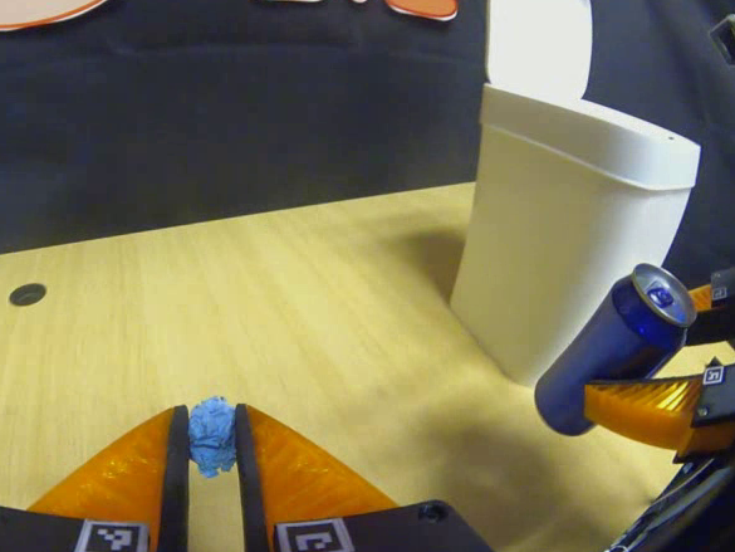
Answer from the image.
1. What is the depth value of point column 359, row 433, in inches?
Its depth is about 13.8 inches.
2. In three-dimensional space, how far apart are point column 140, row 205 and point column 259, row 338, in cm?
It's about 29.4 centimeters.
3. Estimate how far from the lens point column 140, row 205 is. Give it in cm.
About 50.3 centimeters from the camera.
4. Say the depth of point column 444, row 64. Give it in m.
0.613 meters, roughly.
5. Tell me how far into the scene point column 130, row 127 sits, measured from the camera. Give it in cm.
Roughly 41.9 centimeters.
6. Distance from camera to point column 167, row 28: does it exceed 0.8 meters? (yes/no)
no
